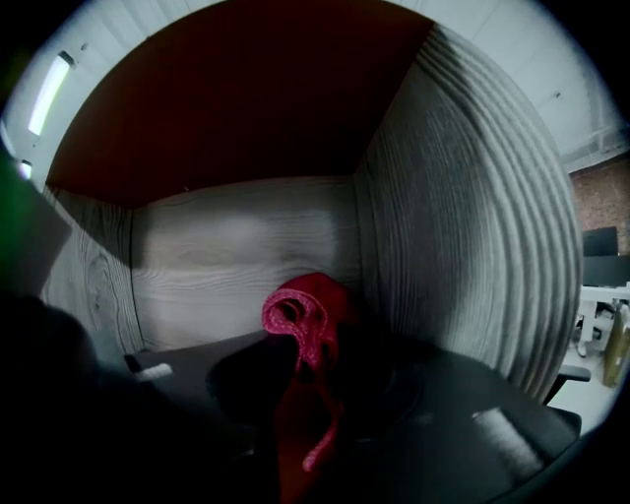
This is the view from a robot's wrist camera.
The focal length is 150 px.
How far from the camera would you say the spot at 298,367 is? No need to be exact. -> approx. 9 cm
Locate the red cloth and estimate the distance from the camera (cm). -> 306,325, 9 cm
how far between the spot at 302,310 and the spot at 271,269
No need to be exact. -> approx. 6 cm
